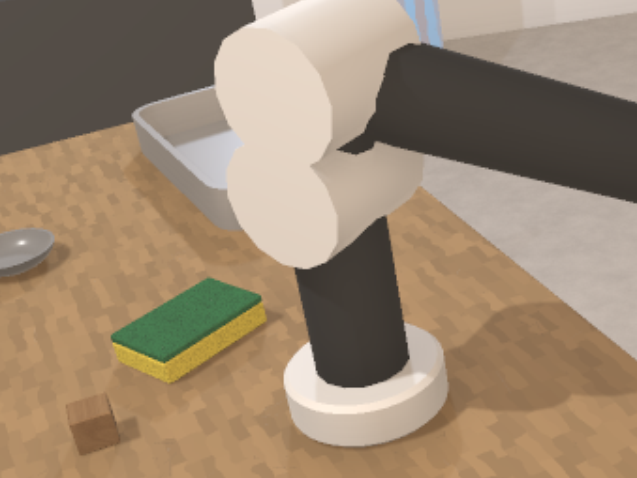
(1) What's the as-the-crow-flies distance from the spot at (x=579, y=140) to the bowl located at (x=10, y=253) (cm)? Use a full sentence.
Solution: Taking depth into account, the spot at (x=579, y=140) and the bowl located at (x=10, y=253) are 63.2 cm apart.
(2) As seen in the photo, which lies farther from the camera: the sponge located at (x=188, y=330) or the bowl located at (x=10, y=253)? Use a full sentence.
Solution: Out of the sponge located at (x=188, y=330) and the bowl located at (x=10, y=253), the one further from the camera is the bowl.
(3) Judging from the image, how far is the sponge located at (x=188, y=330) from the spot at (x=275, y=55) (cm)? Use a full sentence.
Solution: The straight-line distance between the sponge located at (x=188, y=330) and the spot at (x=275, y=55) is 31.5 cm.
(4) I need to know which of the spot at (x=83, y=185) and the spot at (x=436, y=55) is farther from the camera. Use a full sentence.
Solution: For the spot at (x=83, y=185) versus the spot at (x=436, y=55), the deeper object is the spot at (x=83, y=185).
